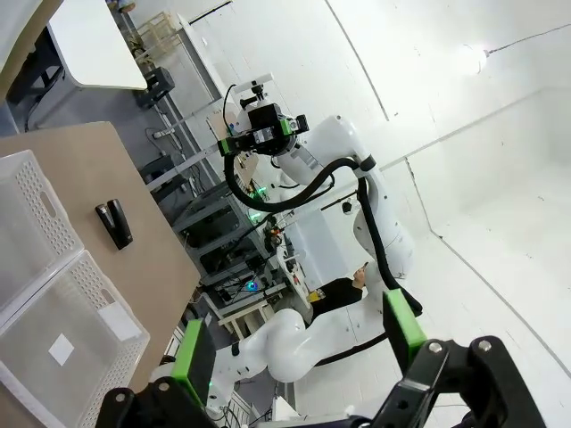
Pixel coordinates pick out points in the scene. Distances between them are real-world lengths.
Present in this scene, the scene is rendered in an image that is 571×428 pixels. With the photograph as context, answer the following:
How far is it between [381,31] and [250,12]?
1418 mm

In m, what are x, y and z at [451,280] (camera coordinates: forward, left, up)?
(2.917, -1.722, -0.599)

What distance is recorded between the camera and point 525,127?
3.23m

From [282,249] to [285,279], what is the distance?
0.28 metres

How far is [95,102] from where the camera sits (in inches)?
80.68

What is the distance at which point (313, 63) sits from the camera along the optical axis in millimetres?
3144

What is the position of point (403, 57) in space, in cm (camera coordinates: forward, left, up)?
(306.4, -135.7, 179.3)

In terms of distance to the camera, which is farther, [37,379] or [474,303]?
[474,303]

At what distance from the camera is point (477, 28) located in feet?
9.26

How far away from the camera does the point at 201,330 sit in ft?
0.41

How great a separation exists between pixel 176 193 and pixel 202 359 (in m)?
3.02

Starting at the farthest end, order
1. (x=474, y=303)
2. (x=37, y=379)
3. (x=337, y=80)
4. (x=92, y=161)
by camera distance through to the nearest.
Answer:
(x=337, y=80) > (x=474, y=303) > (x=92, y=161) > (x=37, y=379)

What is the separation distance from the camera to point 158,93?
8.705 feet

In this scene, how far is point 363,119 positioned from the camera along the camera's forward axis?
11.055 ft

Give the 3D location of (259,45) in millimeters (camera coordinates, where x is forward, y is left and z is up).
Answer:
(3076, 219, 1849)

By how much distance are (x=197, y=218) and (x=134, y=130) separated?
97.8cm

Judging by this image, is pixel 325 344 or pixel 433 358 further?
pixel 325 344

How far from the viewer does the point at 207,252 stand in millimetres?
2654

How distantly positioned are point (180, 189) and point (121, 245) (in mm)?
2510

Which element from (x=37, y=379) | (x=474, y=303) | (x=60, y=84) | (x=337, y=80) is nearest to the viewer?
(x=37, y=379)

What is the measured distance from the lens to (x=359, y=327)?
780mm

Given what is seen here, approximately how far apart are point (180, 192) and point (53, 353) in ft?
9.04

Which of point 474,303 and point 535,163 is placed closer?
point 474,303
